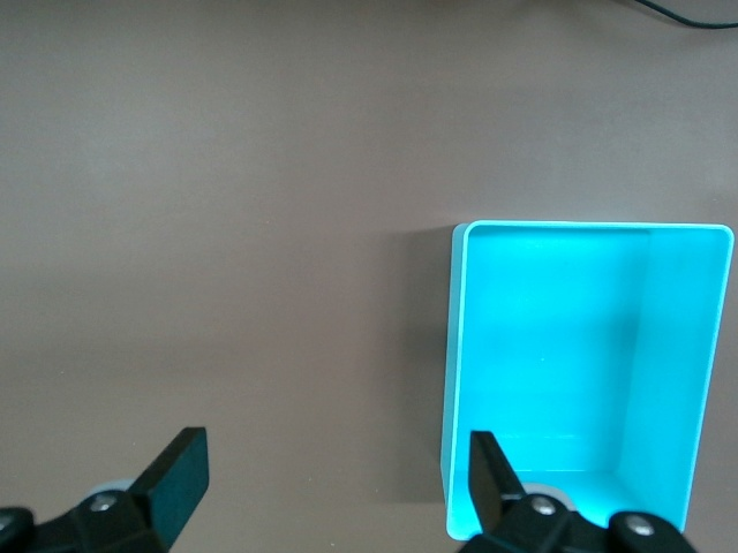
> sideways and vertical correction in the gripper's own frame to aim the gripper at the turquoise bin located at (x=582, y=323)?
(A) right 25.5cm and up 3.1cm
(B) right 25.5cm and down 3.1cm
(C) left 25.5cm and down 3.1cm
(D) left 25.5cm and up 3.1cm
(B) right 25.5cm and down 3.1cm
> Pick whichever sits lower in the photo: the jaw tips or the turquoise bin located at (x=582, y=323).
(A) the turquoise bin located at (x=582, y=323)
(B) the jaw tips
(B) the jaw tips
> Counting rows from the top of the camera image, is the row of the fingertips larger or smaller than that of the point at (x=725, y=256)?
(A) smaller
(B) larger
(B) larger
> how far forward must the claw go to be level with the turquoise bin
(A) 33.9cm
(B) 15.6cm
(A) 33.9cm
